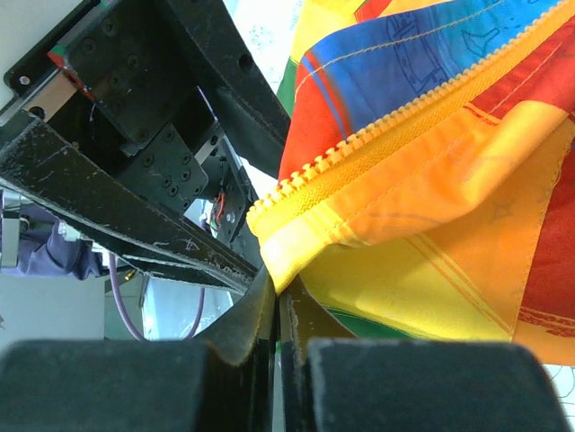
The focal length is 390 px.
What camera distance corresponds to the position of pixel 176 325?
0.688m

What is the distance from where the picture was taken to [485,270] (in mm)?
150

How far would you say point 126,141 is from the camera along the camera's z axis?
0.165 metres

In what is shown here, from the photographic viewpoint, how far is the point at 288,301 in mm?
102

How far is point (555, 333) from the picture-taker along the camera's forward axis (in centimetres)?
15.2

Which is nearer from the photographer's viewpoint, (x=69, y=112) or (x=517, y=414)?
(x=517, y=414)

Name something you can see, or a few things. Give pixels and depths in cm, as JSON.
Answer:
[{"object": "orange zipper", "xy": [364, 157], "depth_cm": 11.5}]

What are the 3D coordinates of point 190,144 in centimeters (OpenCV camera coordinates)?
(-5.0, -3.7, 19.9)

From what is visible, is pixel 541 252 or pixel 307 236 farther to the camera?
pixel 541 252

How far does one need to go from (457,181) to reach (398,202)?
22 mm

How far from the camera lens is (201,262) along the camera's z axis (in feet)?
0.501

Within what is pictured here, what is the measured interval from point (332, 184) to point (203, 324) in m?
0.506

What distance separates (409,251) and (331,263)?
29 millimetres

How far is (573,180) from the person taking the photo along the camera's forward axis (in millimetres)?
159

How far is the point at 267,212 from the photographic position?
11.4 cm

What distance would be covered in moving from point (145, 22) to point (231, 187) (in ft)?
1.249

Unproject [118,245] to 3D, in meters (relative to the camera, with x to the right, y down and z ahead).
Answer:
(-0.074, 0.013, 0.167)

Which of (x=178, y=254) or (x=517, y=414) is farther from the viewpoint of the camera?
(x=178, y=254)
